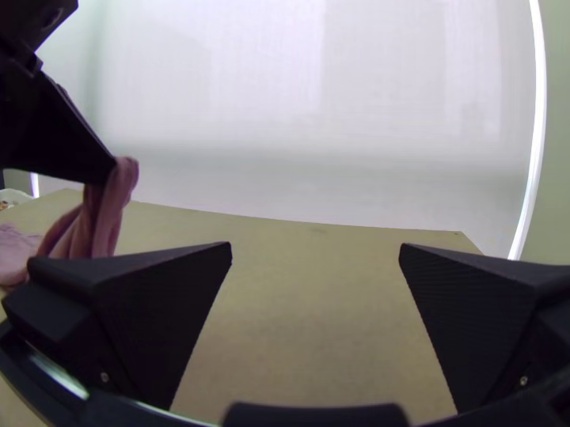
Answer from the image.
Q1. Which one is closer up, the spot at pixel (459,349) or the spot at pixel (144,111)? Answer in a sentence.
A1. That's the spot at pixel (459,349).

Q2. How far into the scene is the spot at pixel (256,149), counting from the camera? Roughly is fine. Tell me briefly.
A2. 64 cm.

Q3. What's the z-distance of the spot at pixel (272,378) from the camera? Roughly is fine. Tell me briefly.
A3. About 21 cm.

Q4. Could you estimate how far the spot at pixel (95,270) is from the camera? Roughly is fine. Tell me briefly.
A4. Roughly 5 cm.

